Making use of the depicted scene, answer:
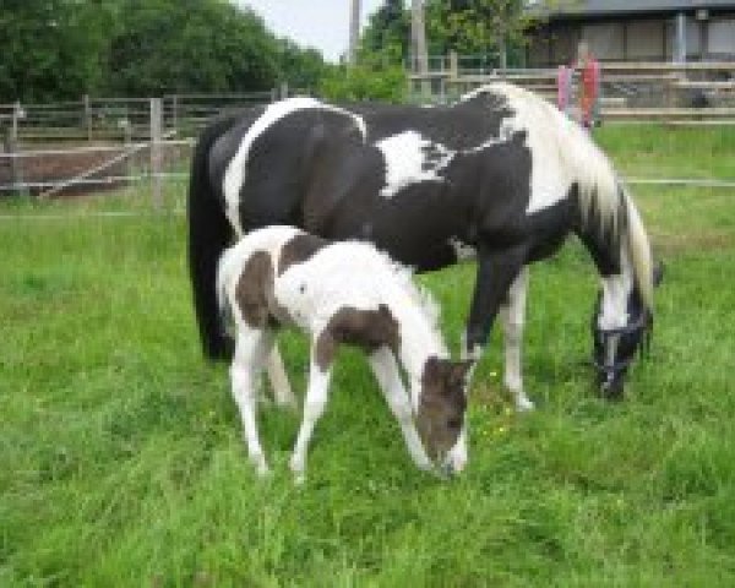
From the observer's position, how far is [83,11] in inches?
1004

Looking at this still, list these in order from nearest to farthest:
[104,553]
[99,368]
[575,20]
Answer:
[104,553]
[99,368]
[575,20]

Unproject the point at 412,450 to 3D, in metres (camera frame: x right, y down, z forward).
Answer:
(0.19, 0.65, 4.63)

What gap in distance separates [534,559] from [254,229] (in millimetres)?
2462

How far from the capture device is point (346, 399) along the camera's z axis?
17.4 ft

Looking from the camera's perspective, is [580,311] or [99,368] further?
[580,311]

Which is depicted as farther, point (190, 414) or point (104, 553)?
point (190, 414)

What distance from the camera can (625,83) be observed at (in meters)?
22.5

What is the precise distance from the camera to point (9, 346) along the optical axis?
645cm

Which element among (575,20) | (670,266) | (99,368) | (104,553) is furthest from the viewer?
(575,20)

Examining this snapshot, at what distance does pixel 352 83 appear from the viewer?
11.5 metres

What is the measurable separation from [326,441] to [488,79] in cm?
1353

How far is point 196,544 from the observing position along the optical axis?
3.86 metres

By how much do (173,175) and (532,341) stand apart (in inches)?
276

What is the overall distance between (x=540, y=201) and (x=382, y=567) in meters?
2.22

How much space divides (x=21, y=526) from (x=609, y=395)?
2957 mm

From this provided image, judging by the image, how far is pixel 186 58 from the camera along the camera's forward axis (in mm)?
35625

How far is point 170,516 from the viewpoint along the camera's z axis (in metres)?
4.00

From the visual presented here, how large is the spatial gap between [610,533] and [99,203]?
35.8 ft

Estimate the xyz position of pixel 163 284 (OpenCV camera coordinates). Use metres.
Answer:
(-1.49, -0.07, 8.12)

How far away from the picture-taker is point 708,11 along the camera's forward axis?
29672 millimetres

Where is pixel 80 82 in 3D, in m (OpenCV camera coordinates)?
(-6.81, -5.01, 26.34)

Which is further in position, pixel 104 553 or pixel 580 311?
pixel 580 311
